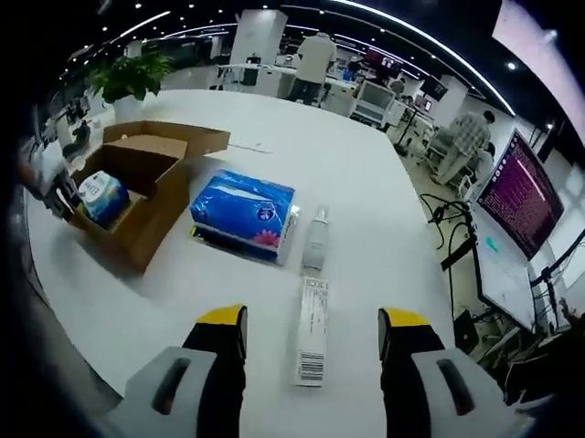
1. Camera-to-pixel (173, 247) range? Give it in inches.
Looks like 9.2in.
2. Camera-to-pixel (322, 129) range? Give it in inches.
Looks like 26.2in.
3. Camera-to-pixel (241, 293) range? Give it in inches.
Looks like 8.9in.
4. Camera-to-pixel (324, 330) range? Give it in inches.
Looks like 6.4in.
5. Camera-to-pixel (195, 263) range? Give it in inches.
Looks like 9.1in.
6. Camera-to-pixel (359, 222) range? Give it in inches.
Looks like 14.6in.
